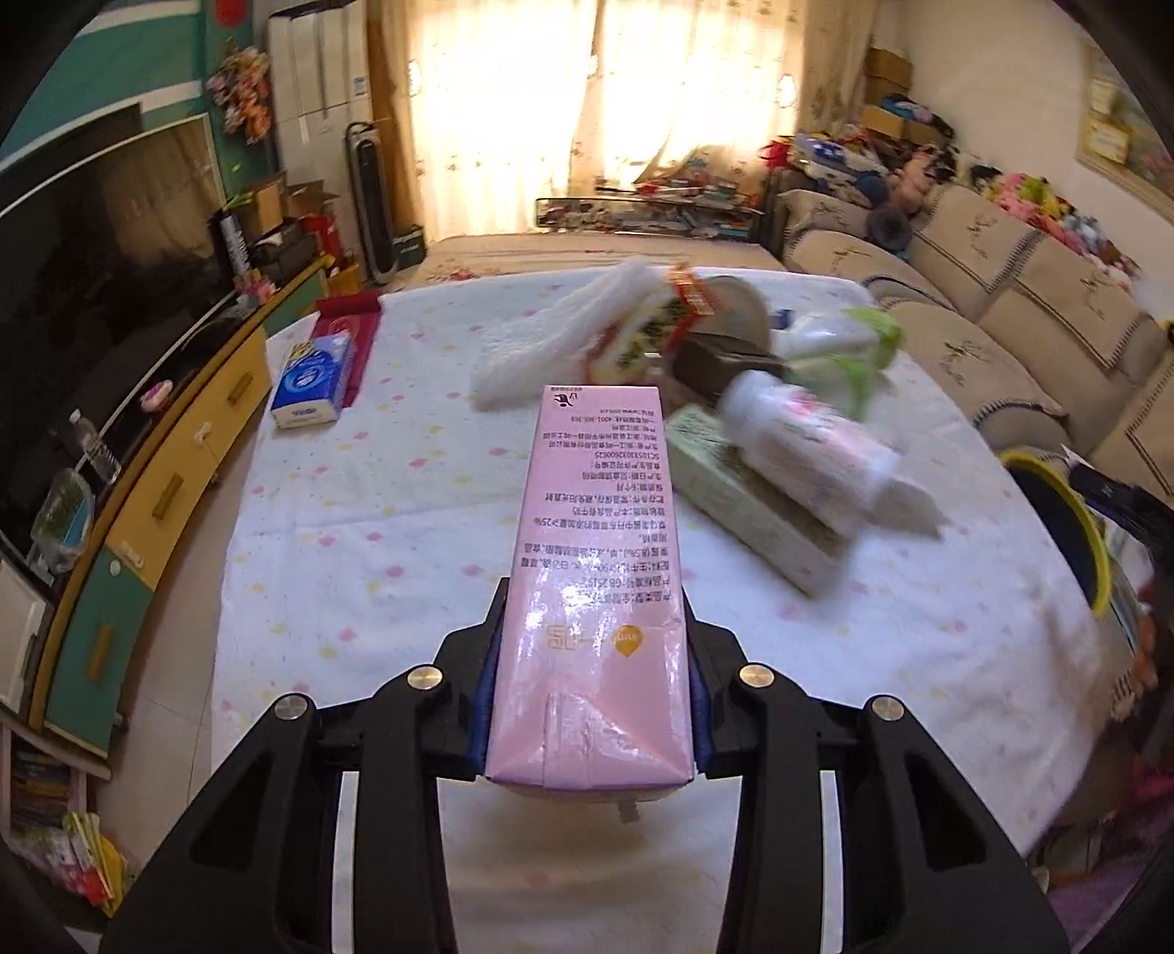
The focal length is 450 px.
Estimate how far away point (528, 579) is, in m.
0.094
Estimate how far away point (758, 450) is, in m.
0.196
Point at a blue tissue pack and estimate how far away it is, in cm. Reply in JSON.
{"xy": [312, 385], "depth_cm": 27.1}
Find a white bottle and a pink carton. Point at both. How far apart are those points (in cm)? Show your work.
White bottle: at (817, 455), depth ≈ 17.4 cm
Pink carton: at (593, 667), depth ≈ 7.9 cm
Offset across the image ≈ 10.8 cm
Depth offset = 17.4 - 7.9 = 9.5 cm
Distance = √(offset across the image² + depth offset²) = √(10.8² + 9.5²) = 14.4 cm
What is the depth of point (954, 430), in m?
0.297
